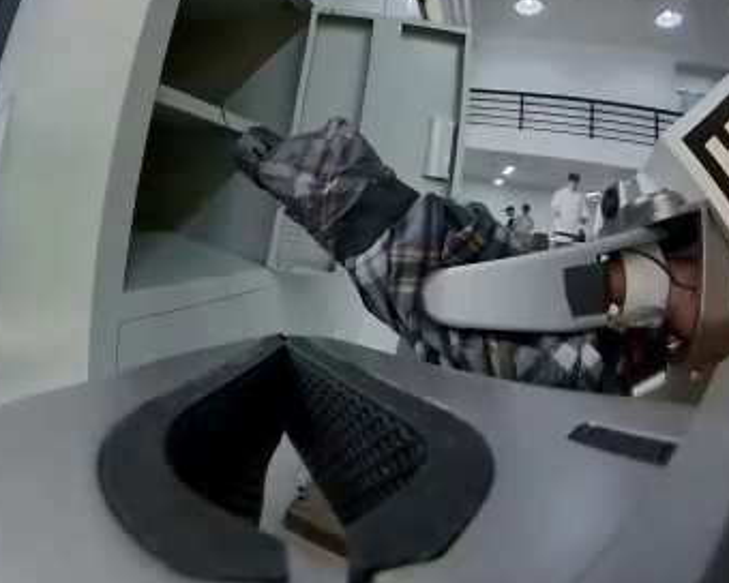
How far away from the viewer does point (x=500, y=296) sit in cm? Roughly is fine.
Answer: 14
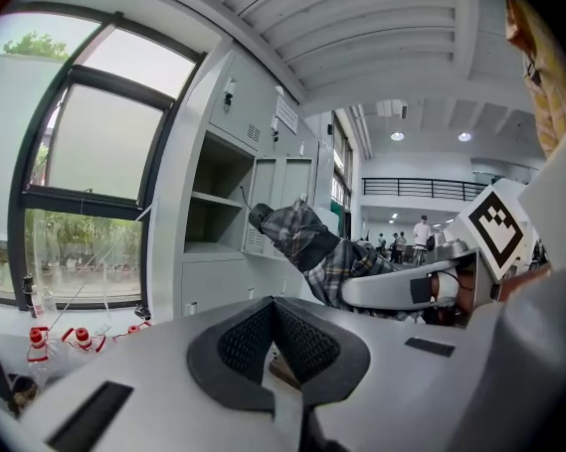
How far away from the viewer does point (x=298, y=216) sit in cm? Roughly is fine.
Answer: 19
